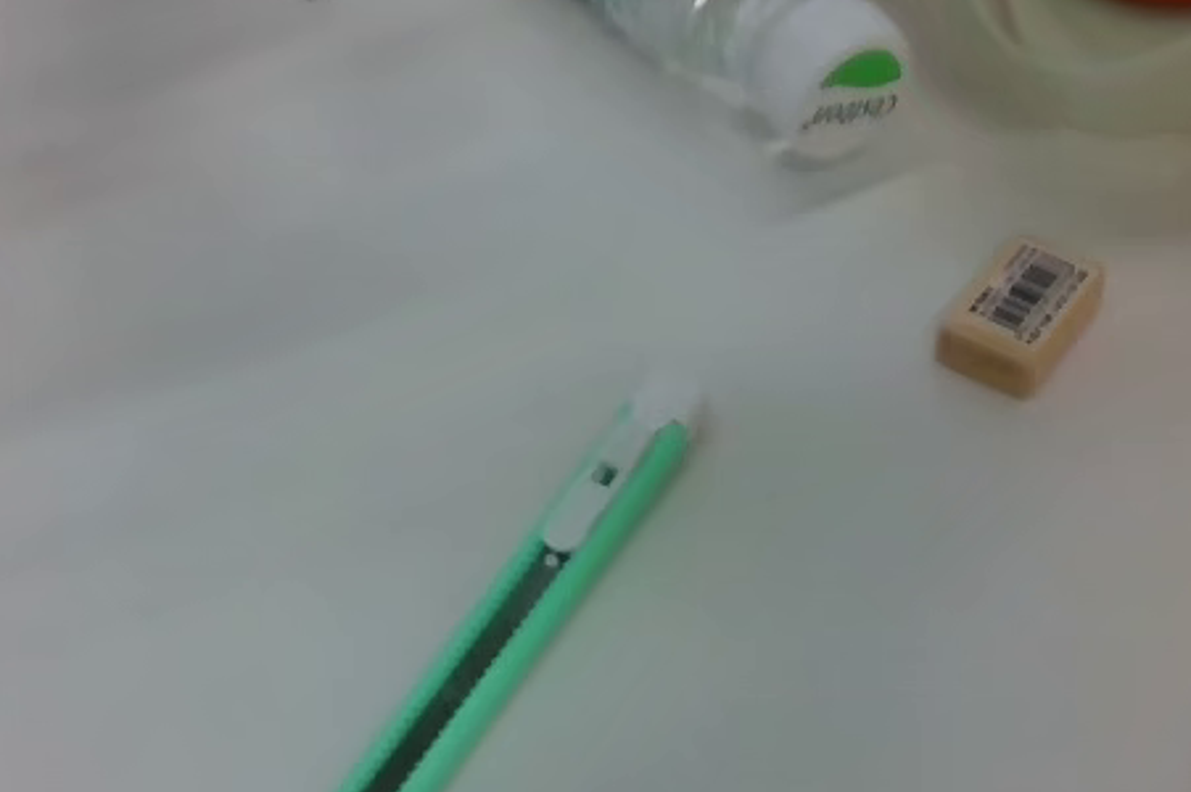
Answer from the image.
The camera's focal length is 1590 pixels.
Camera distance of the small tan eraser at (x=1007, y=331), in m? 0.329 m
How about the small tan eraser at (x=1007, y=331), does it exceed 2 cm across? Yes
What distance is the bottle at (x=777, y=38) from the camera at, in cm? 34.6 cm
